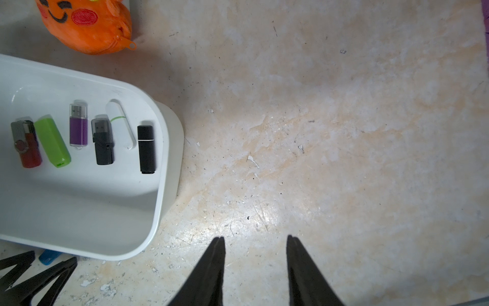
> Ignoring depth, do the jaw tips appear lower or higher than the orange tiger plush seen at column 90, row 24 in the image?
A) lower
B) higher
A
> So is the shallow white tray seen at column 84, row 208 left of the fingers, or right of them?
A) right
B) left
B
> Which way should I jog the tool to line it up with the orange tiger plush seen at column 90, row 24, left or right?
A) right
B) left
B
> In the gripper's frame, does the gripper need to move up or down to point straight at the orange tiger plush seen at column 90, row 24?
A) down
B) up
B
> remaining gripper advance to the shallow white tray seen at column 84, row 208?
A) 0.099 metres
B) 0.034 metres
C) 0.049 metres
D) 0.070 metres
A
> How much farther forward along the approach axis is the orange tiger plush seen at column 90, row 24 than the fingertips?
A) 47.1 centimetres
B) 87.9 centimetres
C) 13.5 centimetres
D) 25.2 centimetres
C
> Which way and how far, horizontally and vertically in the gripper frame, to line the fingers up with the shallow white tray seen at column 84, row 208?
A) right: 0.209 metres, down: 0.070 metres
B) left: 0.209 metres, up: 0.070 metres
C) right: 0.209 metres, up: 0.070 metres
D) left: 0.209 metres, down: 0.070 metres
D
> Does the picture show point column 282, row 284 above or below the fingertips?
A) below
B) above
A
